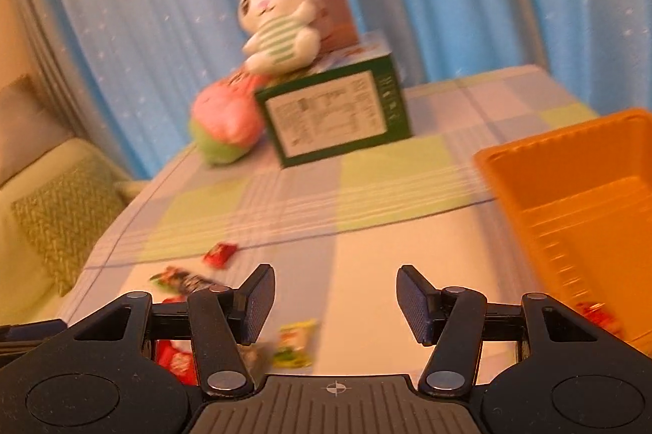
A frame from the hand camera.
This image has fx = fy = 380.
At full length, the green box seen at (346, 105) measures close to 19.9 cm.
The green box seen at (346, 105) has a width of 13.8 cm.
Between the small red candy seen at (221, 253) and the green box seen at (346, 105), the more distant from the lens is the green box.
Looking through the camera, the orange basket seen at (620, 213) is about 28.3 cm away.
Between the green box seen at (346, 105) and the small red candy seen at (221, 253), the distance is 26.1 cm.
